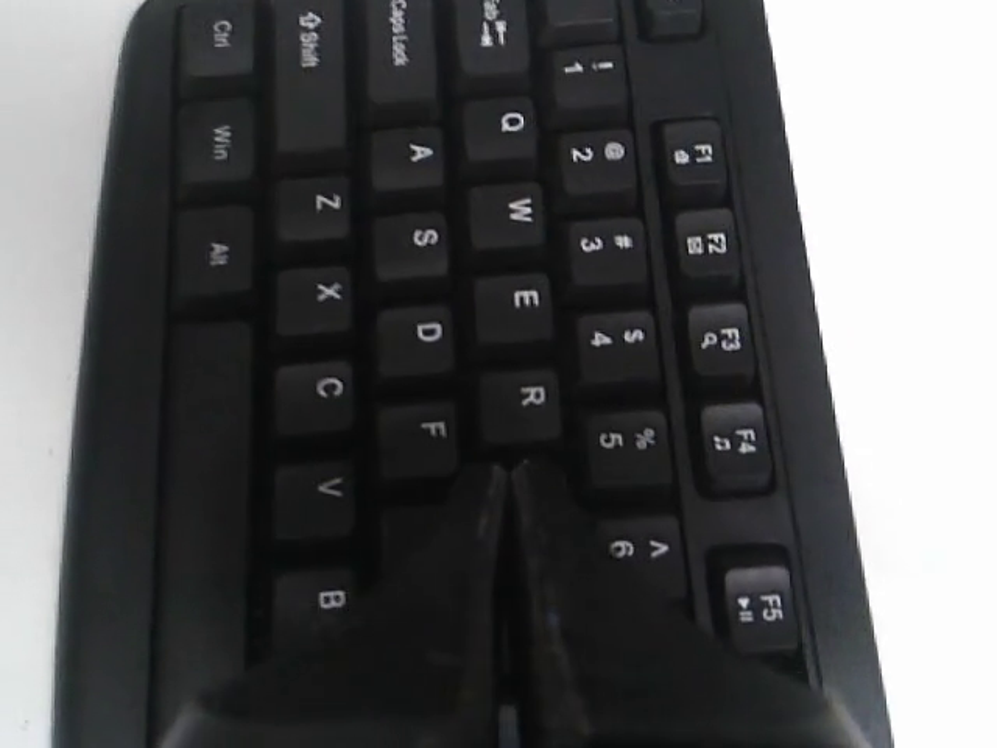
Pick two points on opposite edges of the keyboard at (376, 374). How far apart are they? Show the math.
Real size ~ 14.1 cm
Edges: (81, 374), (824, 374)
Size in the image = 824 - 81 = 743 px
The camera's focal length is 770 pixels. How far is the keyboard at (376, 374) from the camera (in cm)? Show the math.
Depth = focal length * real size / size in the image = 770 * 14.1 / 743 = 14.6 cm
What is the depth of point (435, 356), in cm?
14.2
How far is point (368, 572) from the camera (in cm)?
13.4
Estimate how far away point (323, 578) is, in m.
0.133
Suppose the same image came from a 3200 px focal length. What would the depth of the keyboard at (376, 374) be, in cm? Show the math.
Depth = focal length * real size / size in the image = 3200 * 14.1 / 743 = 60.7 cm
